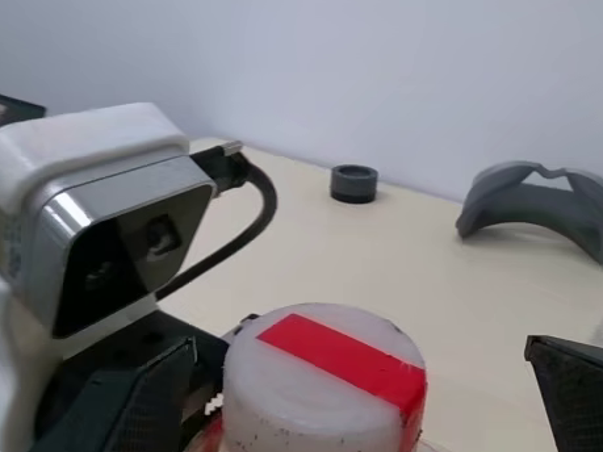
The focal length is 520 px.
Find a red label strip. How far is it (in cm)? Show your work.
Position in the image: (348, 359)
Edges: (294, 314), (419, 421)
Size in pixels = sqrt((419 - 294)^2 + (421 - 314)^2) = 165 px
Actual size: about 3.4 cm
Distance = focal length * actual size / size in pixels = 520 * 3.4 / 165 = 10.7 cm
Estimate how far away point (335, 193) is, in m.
0.688
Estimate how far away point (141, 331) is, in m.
0.161
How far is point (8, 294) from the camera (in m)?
0.124
